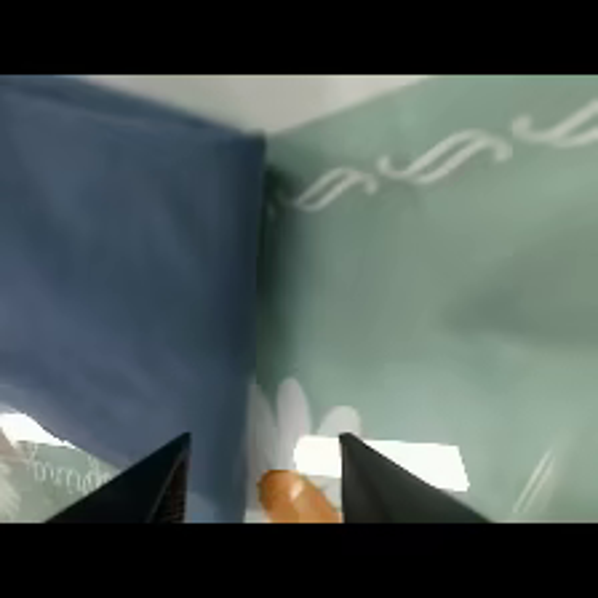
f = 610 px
[request] Does the camera see the spot at pixel (x=404, y=481) from a shorter distance than the spot at pixel (x=249, y=353)? Write 1 for yes and 0 for no.
[reply] 1
[request] how far away is the spot at pixel (x=572, y=431) from the spot at pixel (x=428, y=321)
[reply] 1.9 inches
[request] Please tell me the depth of the spot at pixel (x=399, y=105) as seen from the camera.
[reply] 6.2 inches
[request] which is deeper the spot at pixel (x=572, y=431) or the spot at pixel (x=284, y=369)
[reply] The spot at pixel (x=284, y=369)
[request] the camera and the spot at pixel (x=476, y=455) less than 10 inches apart? Write 1 for yes and 0 for no.
[reply] 1
